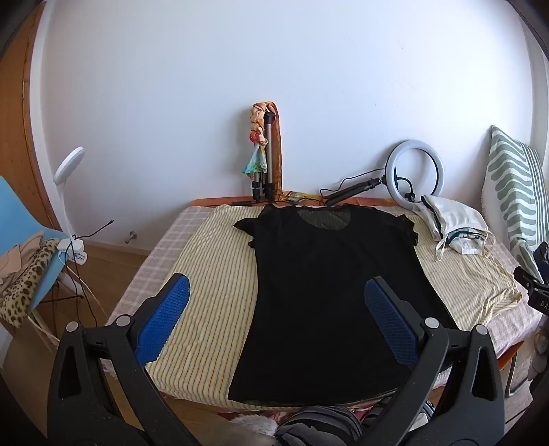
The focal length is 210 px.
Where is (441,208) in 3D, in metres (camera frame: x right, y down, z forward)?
(0.516, -0.036, 0.503)

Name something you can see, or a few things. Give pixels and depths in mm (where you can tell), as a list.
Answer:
- doll [262,154]: 597 mm
- yellow striped cloth [212,274]: 451 mm
- blue chair [22,237]

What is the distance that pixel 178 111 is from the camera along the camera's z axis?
0.59m

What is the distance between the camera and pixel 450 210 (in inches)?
19.75

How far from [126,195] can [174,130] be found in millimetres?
434

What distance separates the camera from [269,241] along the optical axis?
0.51 m

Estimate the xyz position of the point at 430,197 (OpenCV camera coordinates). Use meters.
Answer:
(0.513, -0.075, 0.555)

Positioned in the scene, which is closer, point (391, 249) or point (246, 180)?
point (391, 249)

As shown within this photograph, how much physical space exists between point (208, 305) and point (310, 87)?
616mm

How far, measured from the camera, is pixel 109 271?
2.978ft

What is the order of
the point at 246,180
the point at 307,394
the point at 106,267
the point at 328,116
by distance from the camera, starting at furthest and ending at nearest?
1. the point at 106,267
2. the point at 246,180
3. the point at 328,116
4. the point at 307,394

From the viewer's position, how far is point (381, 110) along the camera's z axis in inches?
20.90

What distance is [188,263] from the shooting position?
1.582ft

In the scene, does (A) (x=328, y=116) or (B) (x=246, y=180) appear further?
(B) (x=246, y=180)

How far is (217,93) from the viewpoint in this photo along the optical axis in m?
0.55

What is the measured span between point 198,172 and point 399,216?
697 mm

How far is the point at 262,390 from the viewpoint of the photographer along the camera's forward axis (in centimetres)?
23.2

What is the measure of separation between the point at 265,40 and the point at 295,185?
1.597 feet
